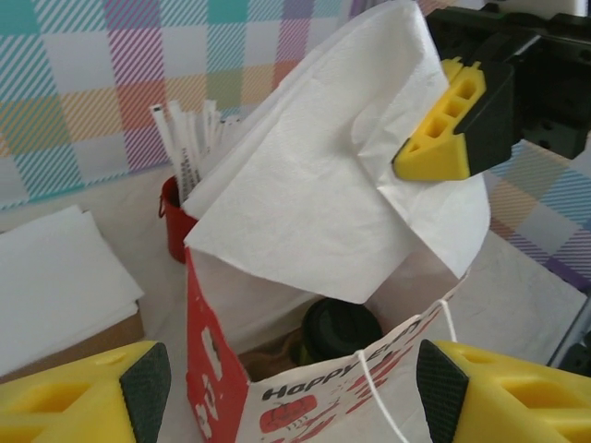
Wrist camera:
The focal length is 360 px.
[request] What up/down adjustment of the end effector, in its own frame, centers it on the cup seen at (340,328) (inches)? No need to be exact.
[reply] Down by 8 inches.
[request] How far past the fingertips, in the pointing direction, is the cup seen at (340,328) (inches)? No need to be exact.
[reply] 9 inches.
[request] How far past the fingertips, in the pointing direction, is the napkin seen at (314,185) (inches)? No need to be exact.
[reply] 5 inches.
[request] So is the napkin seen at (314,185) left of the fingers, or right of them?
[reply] Right.
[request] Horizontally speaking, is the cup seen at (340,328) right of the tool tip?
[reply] Yes.
